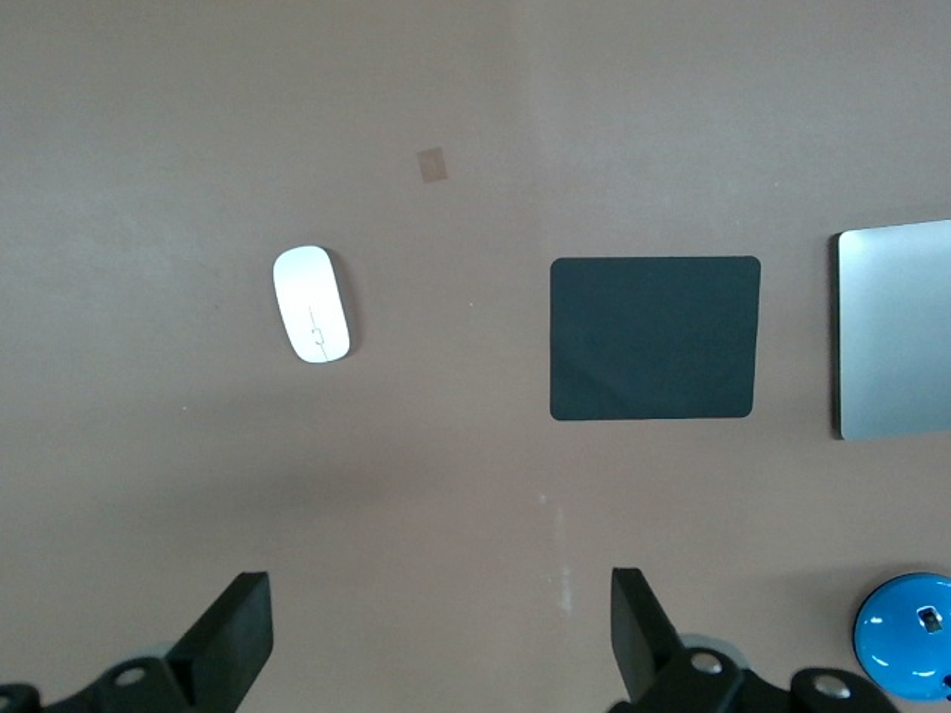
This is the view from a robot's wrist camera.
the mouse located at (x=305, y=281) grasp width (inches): 2.3
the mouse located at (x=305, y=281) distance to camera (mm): 554
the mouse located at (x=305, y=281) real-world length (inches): 4.4
